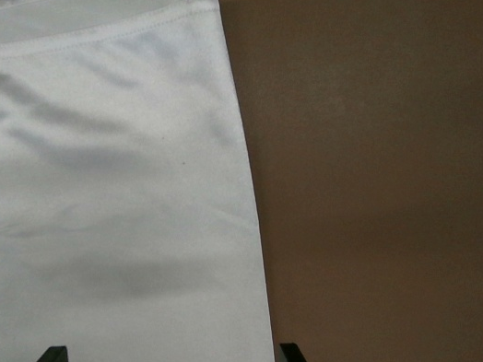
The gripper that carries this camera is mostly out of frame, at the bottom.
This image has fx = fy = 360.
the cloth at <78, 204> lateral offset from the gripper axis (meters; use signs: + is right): -0.085
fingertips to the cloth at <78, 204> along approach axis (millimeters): 133
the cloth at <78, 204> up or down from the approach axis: up
